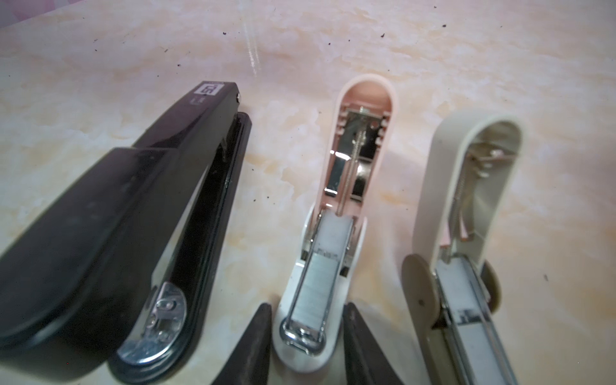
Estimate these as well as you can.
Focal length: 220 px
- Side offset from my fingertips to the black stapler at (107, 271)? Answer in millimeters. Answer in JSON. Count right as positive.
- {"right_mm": -51}
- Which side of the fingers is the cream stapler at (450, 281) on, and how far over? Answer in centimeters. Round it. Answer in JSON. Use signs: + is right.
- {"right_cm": 6}
